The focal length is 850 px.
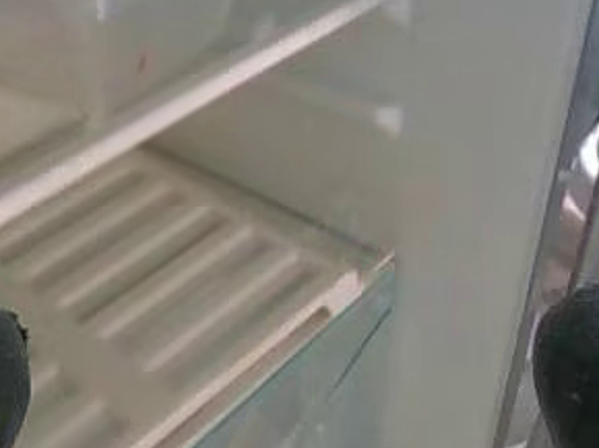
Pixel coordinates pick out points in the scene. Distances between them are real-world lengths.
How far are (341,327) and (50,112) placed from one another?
0.765 feet

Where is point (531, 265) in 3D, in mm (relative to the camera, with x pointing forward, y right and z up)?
(455, 121, -22)

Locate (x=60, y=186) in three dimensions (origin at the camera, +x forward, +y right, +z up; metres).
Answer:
(0.292, -0.084, 0.013)

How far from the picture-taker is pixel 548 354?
0.102m

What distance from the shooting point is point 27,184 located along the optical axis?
28.1cm

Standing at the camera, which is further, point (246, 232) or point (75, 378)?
point (246, 232)

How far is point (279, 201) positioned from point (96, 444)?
0.692 feet

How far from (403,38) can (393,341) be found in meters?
0.206

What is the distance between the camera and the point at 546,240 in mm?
441

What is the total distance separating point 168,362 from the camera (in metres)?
0.418

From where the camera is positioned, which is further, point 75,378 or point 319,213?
point 319,213

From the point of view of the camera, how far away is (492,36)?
398mm

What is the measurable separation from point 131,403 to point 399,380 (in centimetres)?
22.5

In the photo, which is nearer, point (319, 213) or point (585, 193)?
point (585, 193)

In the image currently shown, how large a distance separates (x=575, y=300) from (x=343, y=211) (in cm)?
40.6

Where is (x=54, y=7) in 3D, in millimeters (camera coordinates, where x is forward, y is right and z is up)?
(280, -81, 71)

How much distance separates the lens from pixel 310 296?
458 millimetres

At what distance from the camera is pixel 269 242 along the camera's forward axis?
0.494 meters

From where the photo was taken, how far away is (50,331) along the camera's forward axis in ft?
1.421

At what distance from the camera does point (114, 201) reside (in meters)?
0.527
